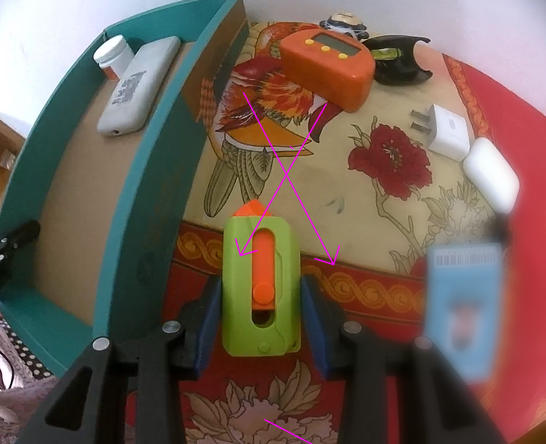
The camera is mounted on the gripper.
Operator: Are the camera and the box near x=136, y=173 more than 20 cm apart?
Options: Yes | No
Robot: No
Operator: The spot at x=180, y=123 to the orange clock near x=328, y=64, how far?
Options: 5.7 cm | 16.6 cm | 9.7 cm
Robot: 9.7 cm
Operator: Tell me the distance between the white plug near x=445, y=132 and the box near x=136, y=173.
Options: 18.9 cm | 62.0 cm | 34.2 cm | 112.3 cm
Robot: 18.9 cm
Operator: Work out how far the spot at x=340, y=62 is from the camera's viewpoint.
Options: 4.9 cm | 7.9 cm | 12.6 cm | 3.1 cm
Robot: 12.6 cm
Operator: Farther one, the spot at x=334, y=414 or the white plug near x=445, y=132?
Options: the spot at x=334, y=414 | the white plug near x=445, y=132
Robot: the white plug near x=445, y=132
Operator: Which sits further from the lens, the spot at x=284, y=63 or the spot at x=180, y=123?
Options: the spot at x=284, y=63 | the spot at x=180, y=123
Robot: the spot at x=284, y=63
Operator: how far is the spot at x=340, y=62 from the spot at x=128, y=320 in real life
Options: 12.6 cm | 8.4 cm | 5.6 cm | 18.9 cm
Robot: 18.9 cm
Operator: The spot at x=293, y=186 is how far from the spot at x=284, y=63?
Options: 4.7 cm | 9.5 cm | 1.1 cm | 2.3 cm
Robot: 9.5 cm
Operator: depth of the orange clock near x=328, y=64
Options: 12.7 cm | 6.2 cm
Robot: 12.7 cm
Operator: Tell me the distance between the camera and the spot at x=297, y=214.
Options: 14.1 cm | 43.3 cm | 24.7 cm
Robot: 14.1 cm
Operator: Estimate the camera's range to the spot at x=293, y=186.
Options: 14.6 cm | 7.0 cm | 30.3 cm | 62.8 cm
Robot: 14.6 cm
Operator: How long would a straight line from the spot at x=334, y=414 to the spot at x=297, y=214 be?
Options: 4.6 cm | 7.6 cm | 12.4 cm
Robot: 12.4 cm
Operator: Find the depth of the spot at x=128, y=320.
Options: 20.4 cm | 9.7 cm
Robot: 9.7 cm
